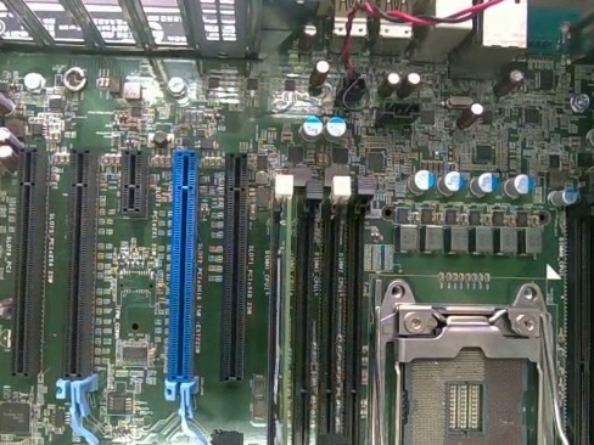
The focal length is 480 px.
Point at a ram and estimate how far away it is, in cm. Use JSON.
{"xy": [286, 337], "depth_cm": 19.5}
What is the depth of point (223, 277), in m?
0.20
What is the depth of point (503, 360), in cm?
19.8
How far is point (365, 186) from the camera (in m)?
0.18
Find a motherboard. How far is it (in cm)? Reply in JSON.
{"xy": [135, 325], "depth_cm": 19.6}
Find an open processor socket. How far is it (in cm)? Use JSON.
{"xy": [465, 398], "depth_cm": 19.7}
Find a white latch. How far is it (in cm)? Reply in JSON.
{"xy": [285, 187], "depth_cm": 18.0}
